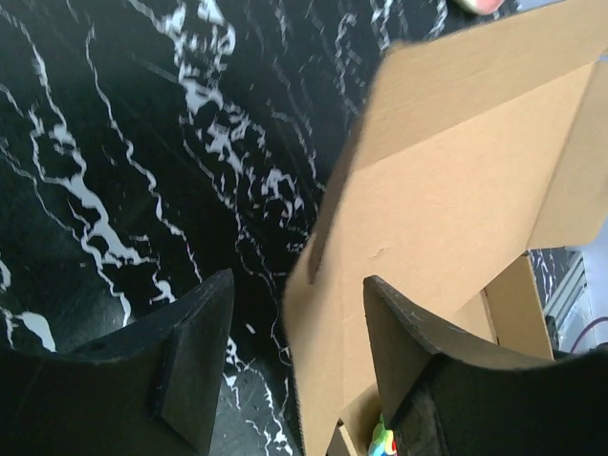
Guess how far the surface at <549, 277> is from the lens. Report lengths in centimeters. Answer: ~65 centimeters
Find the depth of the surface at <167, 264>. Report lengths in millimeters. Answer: ~245 millimeters
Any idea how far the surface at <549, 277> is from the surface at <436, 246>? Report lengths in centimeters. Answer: ~55 centimeters
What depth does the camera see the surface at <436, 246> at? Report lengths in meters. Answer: ~0.23 meters
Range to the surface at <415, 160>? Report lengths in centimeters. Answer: ~17 centimeters
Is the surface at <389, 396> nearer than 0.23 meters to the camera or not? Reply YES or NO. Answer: YES
